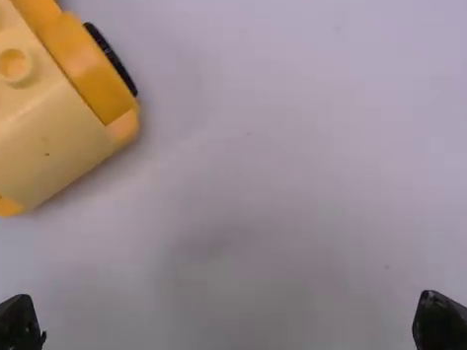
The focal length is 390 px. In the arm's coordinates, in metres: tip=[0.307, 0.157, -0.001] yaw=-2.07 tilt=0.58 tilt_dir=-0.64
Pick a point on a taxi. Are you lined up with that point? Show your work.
Taxi: at (27, 129)
Going straight down, the gripper lands at: (216, 288)
Gap right in the image: about -0.050 m
Gap up in the image: about 0.046 m
Image right, in the arm's axes = (cos(yaw), sin(yaw)) = (cos(-2.07), sin(-2.07)) = (-0.479, -0.878)
Image up, in the arm's axes = (-sin(yaw), cos(yaw)) = (0.878, -0.479)
Move = gap right * image right + gap up * image up = -0.050 * (-0.479, -0.878) + 0.046 * (0.878, -0.479) = (0.064, 0.022) m
Target = tip + move = (0.307, 0.157) + (0.064, 0.022) = (0.371, 0.179) m
Length of the move = sqrt(0.064^2 + 0.022^2) = 0.068 m
Lined up (within 0.02 m)? 0.068 >= 0.02, so no
